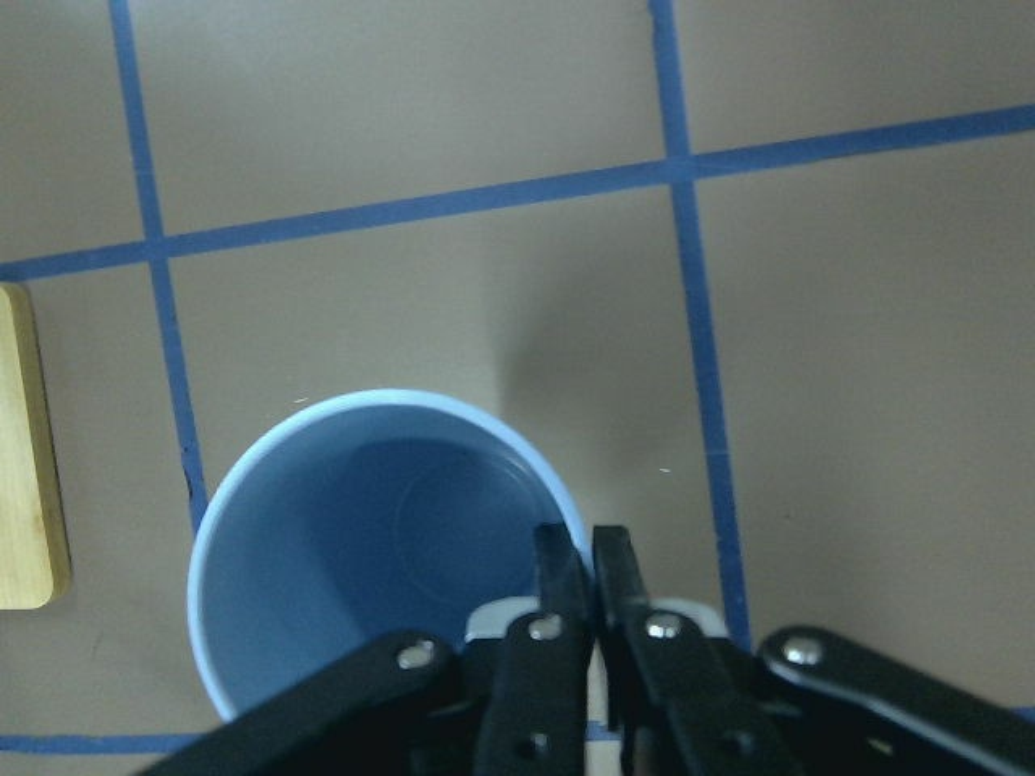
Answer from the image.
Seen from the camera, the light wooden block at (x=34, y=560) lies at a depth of 362mm.
